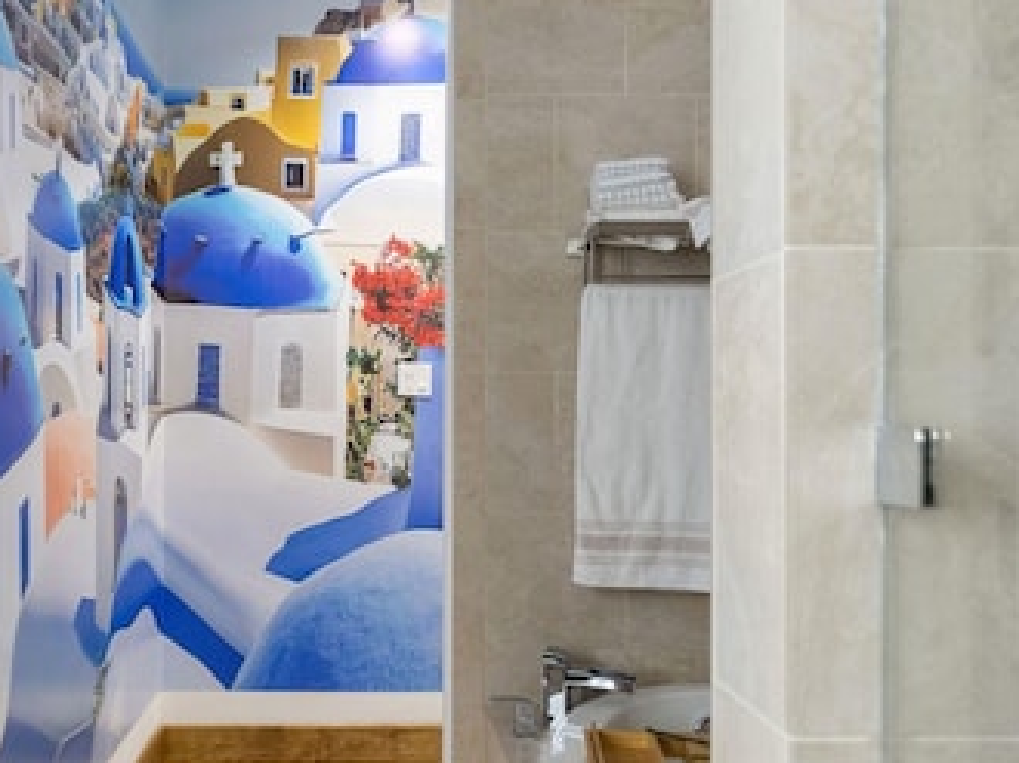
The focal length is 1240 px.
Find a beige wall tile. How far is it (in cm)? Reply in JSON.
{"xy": [832, 492], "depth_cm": 88.3}
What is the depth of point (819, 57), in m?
0.88
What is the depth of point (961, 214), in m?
0.88
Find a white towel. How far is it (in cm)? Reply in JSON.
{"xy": [643, 437], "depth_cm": 238.9}
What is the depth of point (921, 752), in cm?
88.7
